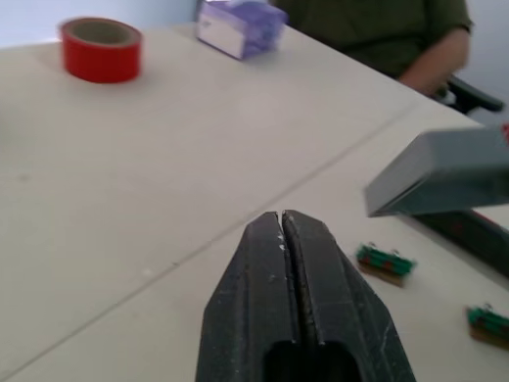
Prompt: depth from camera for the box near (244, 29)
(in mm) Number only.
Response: 614

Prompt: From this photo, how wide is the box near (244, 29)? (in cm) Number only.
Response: 9.9

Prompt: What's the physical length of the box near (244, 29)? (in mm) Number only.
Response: 152

